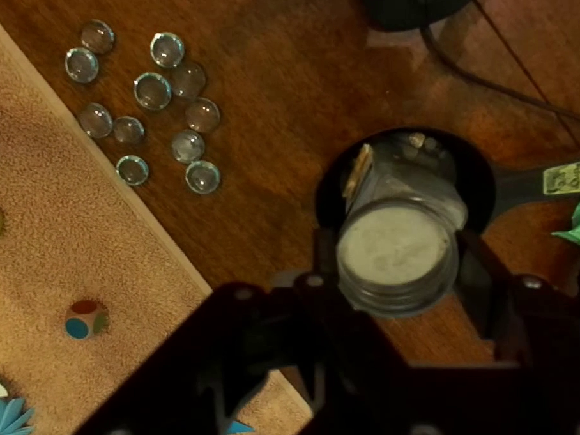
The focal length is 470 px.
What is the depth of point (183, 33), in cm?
25.8
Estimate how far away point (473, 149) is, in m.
0.232
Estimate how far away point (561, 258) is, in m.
0.291
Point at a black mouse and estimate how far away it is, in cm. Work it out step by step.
Position in the image: (407, 2)
Edges: (363, 4), (464, 4)
Size in pixels = 464 - 363 = 101 px
Actual size ~ 4.9 cm
Distance from the camera = focal length * actual size / size in pixels = 470 * 4.9 / 101 = 22.8 cm
